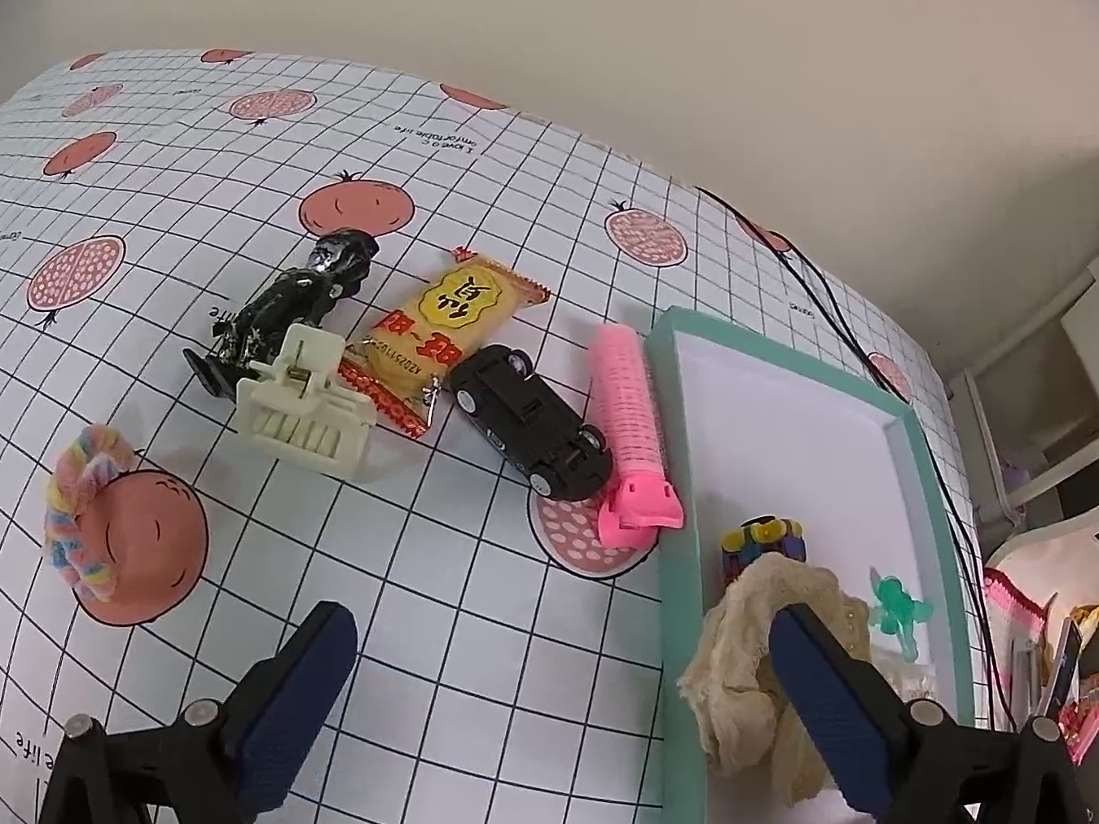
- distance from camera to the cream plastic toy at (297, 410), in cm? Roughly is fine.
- Approximately 14 cm.
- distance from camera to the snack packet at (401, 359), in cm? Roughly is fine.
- Approximately 19 cm.
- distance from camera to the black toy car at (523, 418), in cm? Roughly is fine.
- Approximately 19 cm.
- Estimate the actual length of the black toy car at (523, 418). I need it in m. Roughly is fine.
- Approximately 0.07 m.
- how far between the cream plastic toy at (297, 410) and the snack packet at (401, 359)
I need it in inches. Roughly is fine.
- Approximately 2 in.
